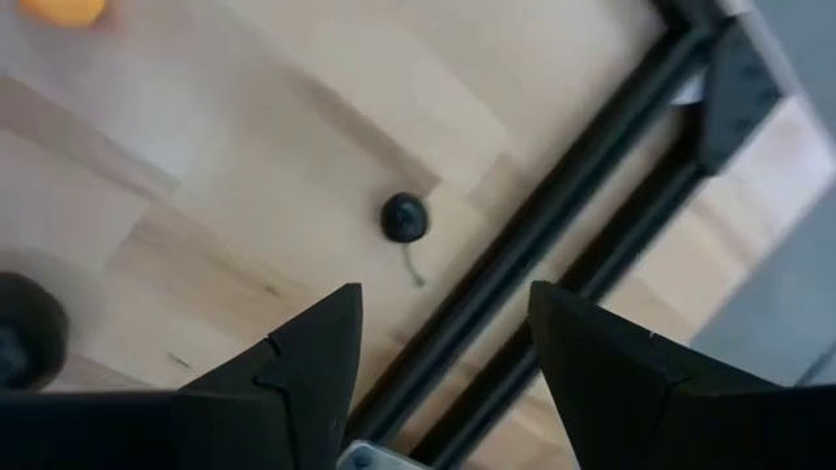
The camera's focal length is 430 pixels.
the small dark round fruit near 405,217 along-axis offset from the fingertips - 102 mm
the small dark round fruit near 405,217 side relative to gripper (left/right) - Left
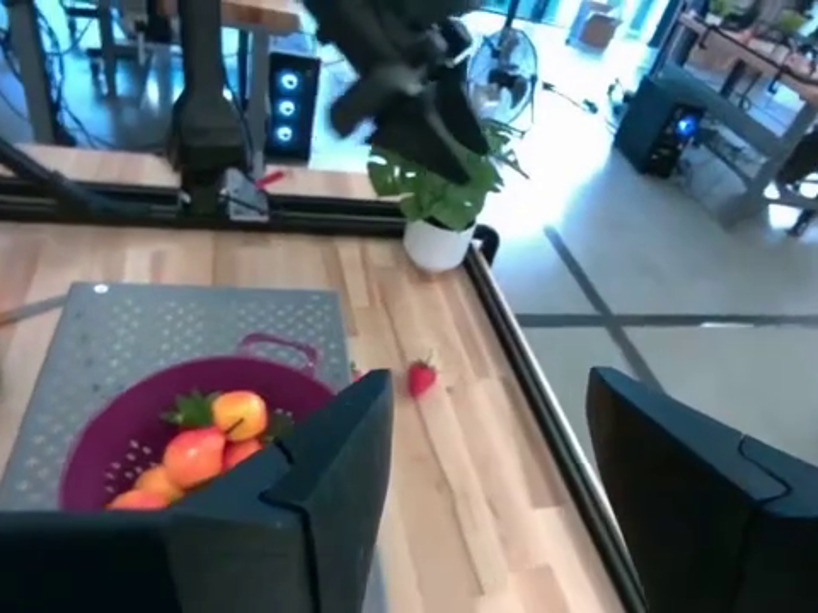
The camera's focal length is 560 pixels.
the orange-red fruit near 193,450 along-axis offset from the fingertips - 157 mm
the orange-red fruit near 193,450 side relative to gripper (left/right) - Left
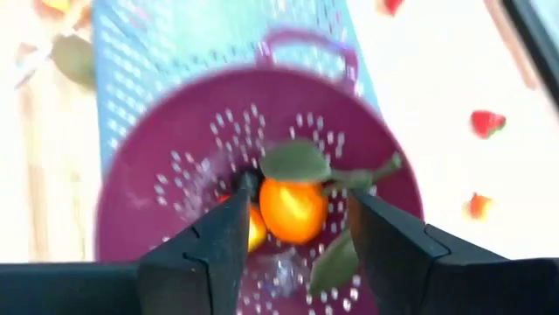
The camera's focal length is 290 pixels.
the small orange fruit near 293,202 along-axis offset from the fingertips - 43 mm
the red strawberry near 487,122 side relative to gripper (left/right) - Right
